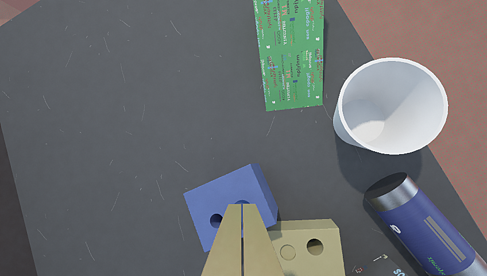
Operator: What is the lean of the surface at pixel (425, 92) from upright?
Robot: 9°.
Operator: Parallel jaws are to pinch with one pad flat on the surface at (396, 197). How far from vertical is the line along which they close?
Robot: 12°.
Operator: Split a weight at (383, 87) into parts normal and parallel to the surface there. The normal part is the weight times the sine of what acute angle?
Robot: 10°.
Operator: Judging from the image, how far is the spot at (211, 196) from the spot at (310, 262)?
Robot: 12 centimeters.
